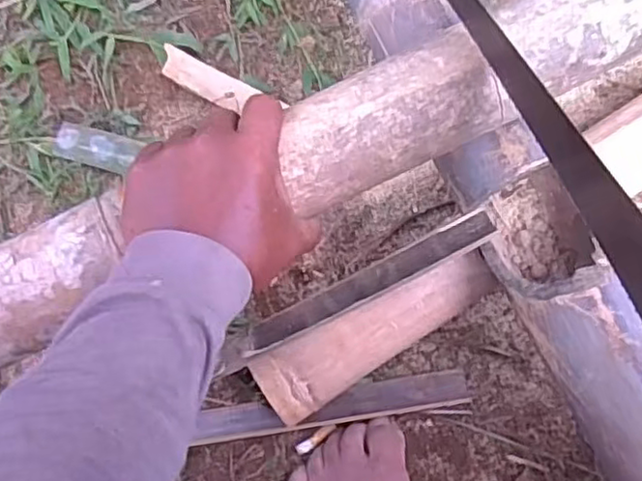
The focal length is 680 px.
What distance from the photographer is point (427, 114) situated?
42.4cm

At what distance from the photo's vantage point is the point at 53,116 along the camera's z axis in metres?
0.68

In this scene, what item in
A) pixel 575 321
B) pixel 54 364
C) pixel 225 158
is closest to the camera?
pixel 54 364

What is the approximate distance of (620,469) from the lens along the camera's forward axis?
0.46m

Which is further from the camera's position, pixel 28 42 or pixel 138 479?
pixel 28 42

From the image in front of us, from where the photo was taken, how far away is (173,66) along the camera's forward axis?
69.1 cm

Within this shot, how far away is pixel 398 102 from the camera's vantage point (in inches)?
16.56

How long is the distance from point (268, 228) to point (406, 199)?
0.28 m

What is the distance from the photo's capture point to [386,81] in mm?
425

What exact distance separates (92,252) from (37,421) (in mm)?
166

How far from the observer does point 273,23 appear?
0.70 metres

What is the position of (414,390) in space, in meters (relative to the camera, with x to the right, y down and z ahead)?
(0.082, 0.133, 0.599)

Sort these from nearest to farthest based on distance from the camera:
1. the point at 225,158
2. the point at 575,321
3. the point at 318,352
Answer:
the point at 225,158, the point at 575,321, the point at 318,352

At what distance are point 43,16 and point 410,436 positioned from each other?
1.796 feet

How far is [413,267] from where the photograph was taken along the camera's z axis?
513mm

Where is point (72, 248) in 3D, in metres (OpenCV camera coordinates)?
(-0.150, 0.005, 0.422)

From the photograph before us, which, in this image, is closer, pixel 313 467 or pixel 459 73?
pixel 459 73

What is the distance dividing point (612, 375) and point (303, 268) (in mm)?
287

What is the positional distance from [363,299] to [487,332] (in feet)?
0.51

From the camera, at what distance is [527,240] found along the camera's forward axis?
1.765ft

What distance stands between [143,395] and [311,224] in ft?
0.60

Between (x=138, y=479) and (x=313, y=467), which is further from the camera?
(x=313, y=467)

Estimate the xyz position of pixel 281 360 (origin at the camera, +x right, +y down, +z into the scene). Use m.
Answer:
(-0.030, 0.094, 0.536)
